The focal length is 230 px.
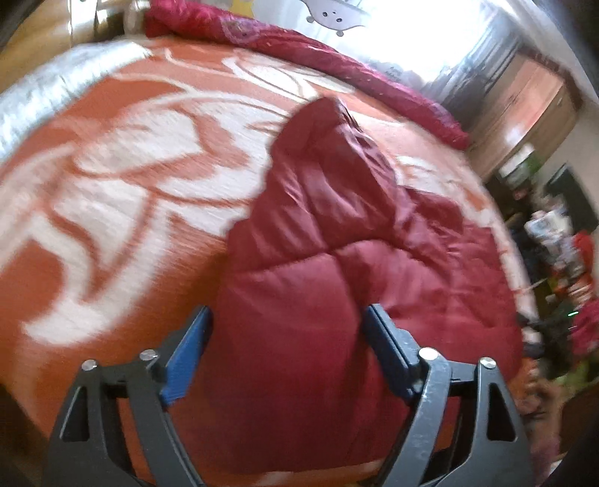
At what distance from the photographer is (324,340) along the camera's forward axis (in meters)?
0.111

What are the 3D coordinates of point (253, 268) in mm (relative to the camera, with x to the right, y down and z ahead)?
(-20, 14, 132)

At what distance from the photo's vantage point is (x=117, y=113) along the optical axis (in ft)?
0.928

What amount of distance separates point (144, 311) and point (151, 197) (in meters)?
0.131

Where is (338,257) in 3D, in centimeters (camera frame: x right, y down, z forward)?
(3.2, 0.8, 14.3)

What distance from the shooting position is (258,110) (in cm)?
41.3

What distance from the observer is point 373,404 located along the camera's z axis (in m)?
0.097

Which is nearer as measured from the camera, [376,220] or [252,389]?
[252,389]

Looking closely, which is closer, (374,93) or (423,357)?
(423,357)

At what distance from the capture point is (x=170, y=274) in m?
0.190

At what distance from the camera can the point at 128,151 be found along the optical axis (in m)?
0.252

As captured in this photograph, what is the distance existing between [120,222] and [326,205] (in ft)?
0.672

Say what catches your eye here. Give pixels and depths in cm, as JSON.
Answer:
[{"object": "orange blanket", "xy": [123, 180], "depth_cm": 22.3}, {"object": "red puffy jacket", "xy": [337, 240], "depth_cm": 14.9}]

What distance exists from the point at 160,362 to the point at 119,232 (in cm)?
18.4

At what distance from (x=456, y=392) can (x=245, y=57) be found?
0.930 m

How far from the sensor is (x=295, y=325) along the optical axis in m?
0.113

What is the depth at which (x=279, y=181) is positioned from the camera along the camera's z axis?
0.161 meters

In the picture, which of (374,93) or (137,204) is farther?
(374,93)
